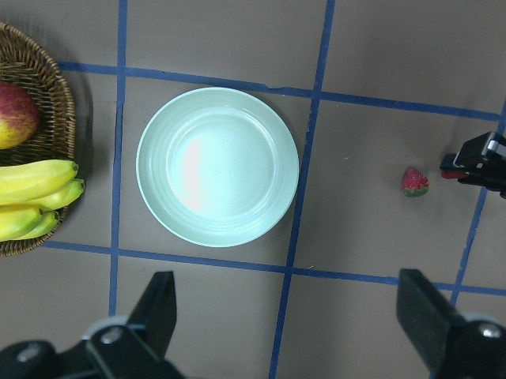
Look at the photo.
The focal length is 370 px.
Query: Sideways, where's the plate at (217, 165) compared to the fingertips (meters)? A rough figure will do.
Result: left by 0.07
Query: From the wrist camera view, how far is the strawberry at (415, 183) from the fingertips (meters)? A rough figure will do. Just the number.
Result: 0.35
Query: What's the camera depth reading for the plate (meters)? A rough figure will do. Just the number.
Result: 0.46
